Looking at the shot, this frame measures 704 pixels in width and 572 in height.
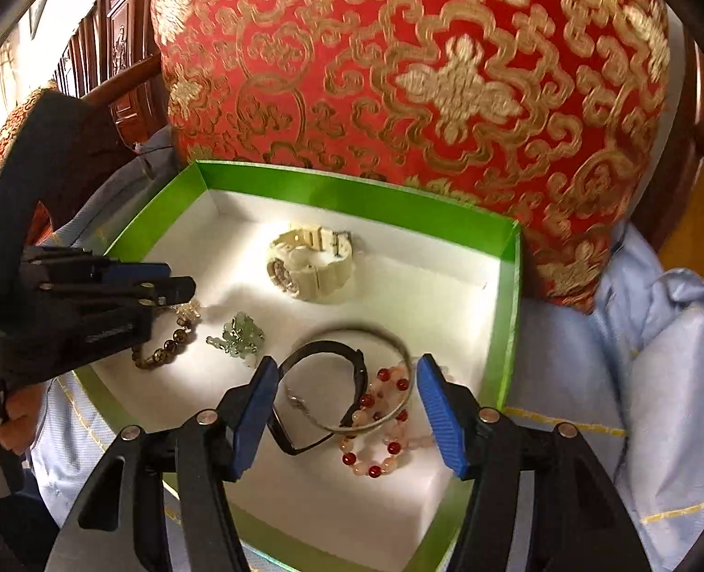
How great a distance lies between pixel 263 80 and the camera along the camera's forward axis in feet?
0.469

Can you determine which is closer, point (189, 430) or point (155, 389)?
point (189, 430)

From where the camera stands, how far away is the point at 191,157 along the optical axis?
0.238 metres

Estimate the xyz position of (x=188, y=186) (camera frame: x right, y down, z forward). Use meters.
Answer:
(-0.152, -0.093, 0.222)

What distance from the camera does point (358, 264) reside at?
22.6 centimetres

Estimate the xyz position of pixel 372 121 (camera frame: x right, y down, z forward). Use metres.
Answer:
(0.012, -0.093, 0.141)

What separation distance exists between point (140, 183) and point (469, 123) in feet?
1.134

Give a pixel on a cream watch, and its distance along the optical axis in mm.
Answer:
(307, 269), 182 mm

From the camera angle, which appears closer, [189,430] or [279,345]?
[189,430]

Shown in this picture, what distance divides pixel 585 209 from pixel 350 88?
15.0cm

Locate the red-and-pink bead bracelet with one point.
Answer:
(377,450)

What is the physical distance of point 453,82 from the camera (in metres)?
0.104

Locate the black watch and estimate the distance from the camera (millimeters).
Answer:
(326, 347), 168 millimeters

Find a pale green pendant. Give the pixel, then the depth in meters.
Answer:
[238, 334], 0.186 meters

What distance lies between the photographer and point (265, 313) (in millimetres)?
207

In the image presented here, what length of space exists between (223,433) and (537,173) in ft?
0.580

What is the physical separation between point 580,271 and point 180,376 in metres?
0.303

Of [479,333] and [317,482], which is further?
[479,333]

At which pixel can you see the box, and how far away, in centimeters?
(354, 195), 18.8 centimeters

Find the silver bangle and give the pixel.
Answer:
(400, 352)

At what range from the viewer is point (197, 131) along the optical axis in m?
0.203

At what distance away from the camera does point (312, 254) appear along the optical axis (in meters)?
0.227

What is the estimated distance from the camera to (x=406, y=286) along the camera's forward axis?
211mm
